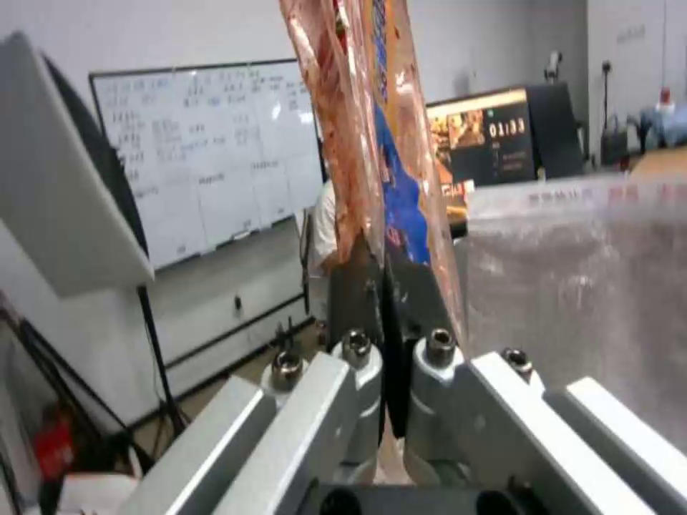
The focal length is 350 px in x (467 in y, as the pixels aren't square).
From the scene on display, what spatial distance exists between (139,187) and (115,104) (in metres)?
0.400

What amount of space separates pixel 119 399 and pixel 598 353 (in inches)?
110.14

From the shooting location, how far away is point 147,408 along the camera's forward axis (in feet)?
8.156

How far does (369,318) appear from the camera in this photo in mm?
105

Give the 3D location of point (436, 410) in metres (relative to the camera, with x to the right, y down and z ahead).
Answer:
(0.025, 0.030, 0.091)

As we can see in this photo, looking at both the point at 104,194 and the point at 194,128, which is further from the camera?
the point at 194,128

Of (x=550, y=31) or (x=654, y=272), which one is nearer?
(x=654, y=272)

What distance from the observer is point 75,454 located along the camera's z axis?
1.954 meters

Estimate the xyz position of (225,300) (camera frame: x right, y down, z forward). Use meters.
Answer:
(-0.955, 0.249, 2.839)

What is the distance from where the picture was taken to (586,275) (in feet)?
0.968

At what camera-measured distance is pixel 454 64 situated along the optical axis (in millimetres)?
4340

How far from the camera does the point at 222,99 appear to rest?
2607 millimetres

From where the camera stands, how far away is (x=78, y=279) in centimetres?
139.8

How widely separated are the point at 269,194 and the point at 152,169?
0.885m

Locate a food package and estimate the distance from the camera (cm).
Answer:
(373, 144), 13.5 cm

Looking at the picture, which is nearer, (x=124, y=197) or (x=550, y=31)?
(x=124, y=197)

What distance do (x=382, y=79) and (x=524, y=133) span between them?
1.292 meters

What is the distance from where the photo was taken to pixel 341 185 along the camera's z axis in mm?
137
